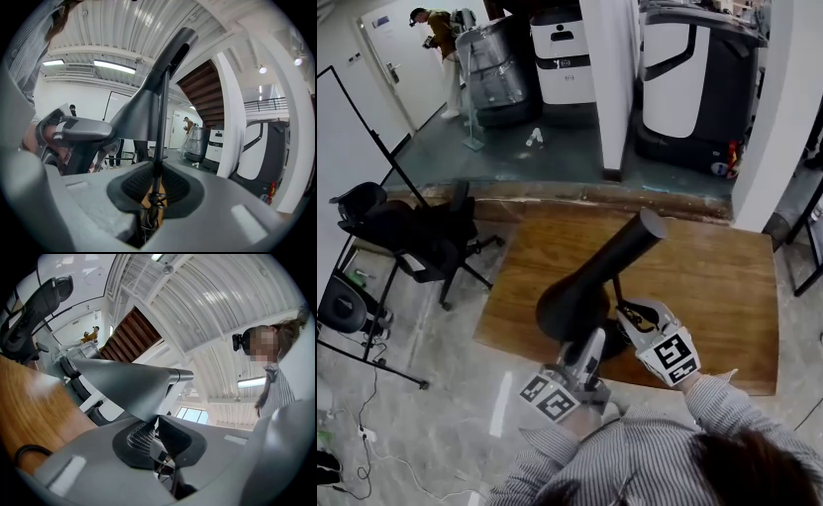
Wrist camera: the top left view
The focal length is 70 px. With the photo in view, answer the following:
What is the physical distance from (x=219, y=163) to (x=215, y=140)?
20.16 inches

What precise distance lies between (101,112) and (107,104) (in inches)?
70.40

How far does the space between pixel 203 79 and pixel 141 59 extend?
1716 millimetres

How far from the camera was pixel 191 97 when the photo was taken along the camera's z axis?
2.460 metres

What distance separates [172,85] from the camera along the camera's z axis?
2.329 m

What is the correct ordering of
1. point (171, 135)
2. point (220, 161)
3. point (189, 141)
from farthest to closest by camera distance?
point (171, 135) > point (189, 141) > point (220, 161)

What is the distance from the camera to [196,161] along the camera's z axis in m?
1.935

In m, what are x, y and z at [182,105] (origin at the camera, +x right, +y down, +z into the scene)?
(1.436, -1.186, 4.111)

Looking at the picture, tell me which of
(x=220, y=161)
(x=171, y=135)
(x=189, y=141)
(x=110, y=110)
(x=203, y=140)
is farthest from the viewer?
(x=171, y=135)

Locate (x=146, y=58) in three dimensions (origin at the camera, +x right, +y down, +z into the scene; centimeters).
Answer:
(-29.1, -176.3, 152.8)

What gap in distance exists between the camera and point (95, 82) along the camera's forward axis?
2.133 meters

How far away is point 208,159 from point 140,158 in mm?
1596

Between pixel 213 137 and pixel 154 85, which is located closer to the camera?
pixel 154 85

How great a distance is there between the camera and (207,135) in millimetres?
2102

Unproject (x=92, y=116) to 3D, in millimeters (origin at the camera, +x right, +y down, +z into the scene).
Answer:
(-2586, -379, 2372)

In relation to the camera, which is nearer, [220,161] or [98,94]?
[220,161]

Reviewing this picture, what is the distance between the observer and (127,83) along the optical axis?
2929 millimetres

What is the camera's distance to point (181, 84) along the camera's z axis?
2.286 m

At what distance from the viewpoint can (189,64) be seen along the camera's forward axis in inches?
54.50

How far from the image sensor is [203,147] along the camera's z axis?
1991mm

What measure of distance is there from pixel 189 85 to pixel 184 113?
7.003 feet

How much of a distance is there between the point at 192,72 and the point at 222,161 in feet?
7.573
